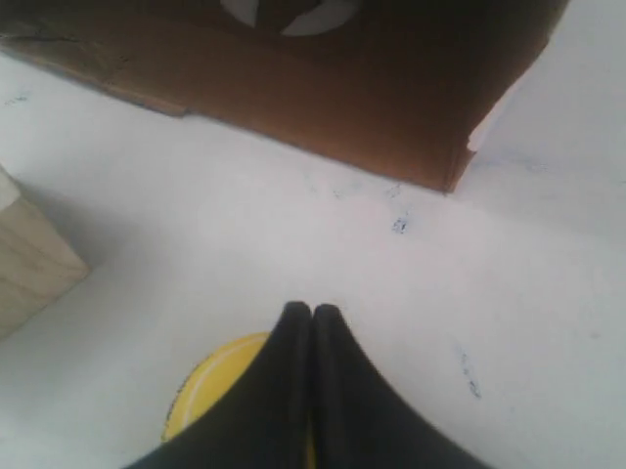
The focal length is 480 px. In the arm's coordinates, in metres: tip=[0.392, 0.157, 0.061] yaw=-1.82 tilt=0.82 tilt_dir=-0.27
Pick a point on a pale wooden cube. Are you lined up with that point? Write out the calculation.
Pale wooden cube: at (40, 268)
Spot straight below the gripper: (302, 377)
Error right in the image ≈ -0.088 m
Error up in the image ≈ 0.030 m
Image right, in the arm's axes = (cos(yaw), sin(yaw)) = (cos(-1.82), sin(-1.82)) = (-0.247, -0.969)
Image up, in the arm's axes = (-sin(yaw), cos(yaw)) = (0.969, -0.247)
Move = error right × image right + error up × image up = -0.088 × (-0.247, -0.969) + 0.030 × (0.969, -0.247) = (0.051, 0.078) m
Goal = tip + move = (0.392, 0.157) + (0.051, 0.078) = (0.443, 0.235) m
Distance to move = √(0.051² + 0.078²) = 0.093 m
Lined up (within 0.02 m)? 0.093 ≥ 0.02, so no
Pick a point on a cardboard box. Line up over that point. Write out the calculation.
Cardboard box: at (385, 93)
Spot straight below the gripper: (302, 377)
Error right in the image ≈ 0.038 m
Error up in the image ≈ 0.133 m
Image right, in the arm's axes = (cos(yaw), sin(yaw)) = (cos(-1.82), sin(-1.82)) = (-0.247, -0.969)
Image up, in the arm's axes = (-sin(yaw), cos(yaw)) = (0.969, -0.247)
Move = error right × image right + error up × image up = 0.038 × (-0.247, -0.969) + 0.133 × (0.969, -0.247) = (0.119, -0.070) m
Goal = tip + move = (0.392, 0.157) + (0.119, -0.070) = (0.511, 0.087) m
Distance to move = √(0.119² + (-0.070)²) = 0.138 m
Lined up before moving (within 0.02 m)? 0.138 ≥ 0.02, so no
